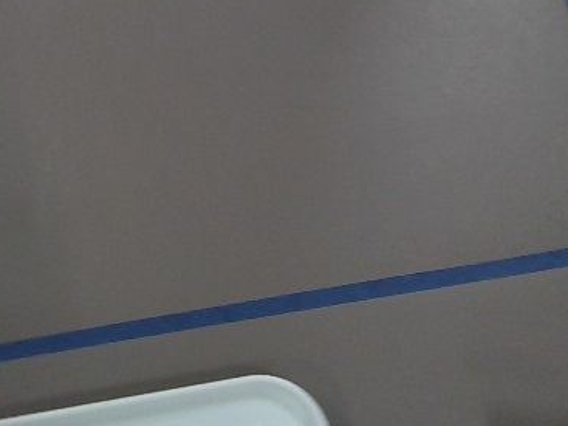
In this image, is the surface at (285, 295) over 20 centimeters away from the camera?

yes

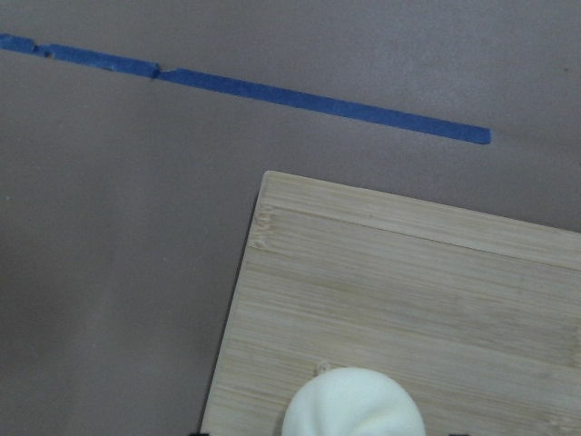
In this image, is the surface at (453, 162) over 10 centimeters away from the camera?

yes

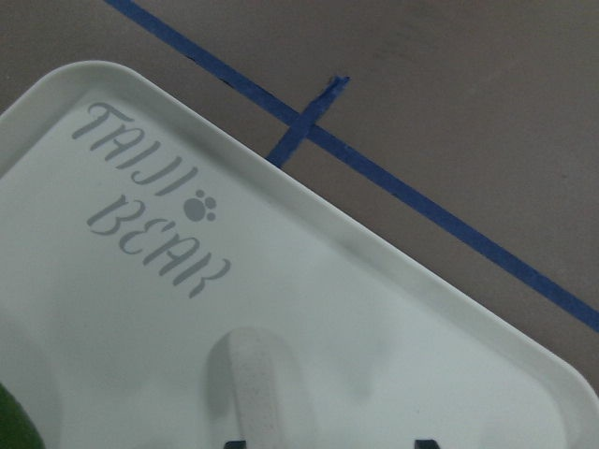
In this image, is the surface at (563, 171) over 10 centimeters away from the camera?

yes

